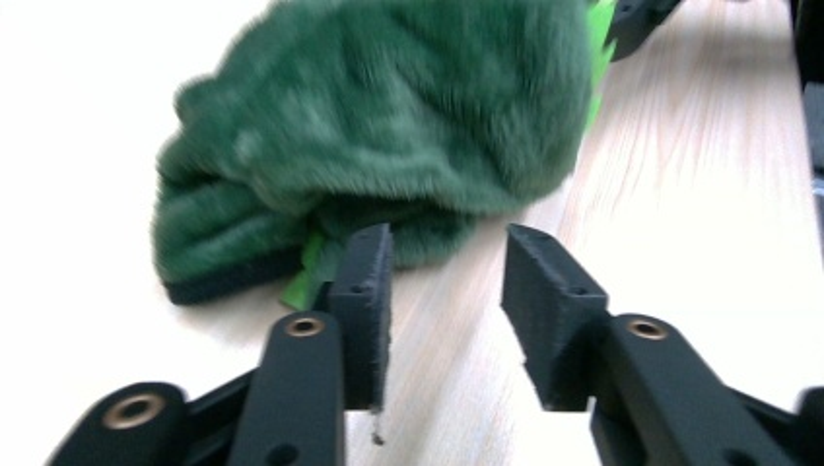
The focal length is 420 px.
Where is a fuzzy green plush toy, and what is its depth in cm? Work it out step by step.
Pixel: (385, 111)
Edge pixels: (162, 153), (576, 153)
Apparent size = 576 - 162 = 414 px
Physical size ≈ 15.2 cm
Depth = focal length * physical size / apparent size = 420 * 15.2 / 414 = 15.4 cm
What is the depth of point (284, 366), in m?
0.06
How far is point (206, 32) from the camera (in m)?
0.28
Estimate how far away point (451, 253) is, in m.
0.17
